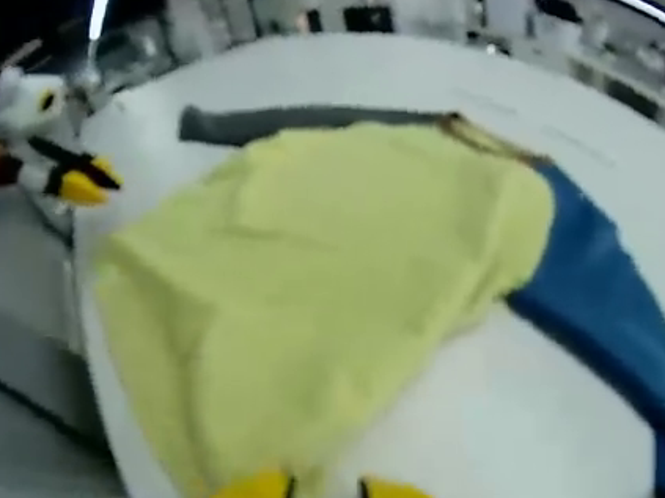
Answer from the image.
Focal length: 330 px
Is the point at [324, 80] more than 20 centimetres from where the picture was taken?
Yes.
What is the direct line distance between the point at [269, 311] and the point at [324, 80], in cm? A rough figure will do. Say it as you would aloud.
Fifty-four centimetres.
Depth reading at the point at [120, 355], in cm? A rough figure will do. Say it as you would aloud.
Eighteen centimetres.
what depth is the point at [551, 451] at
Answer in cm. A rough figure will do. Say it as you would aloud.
Eleven centimetres.
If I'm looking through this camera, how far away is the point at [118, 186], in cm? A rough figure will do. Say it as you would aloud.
Twenty-nine centimetres.
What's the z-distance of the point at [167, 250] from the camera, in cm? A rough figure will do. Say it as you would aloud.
Twenty-five centimetres.
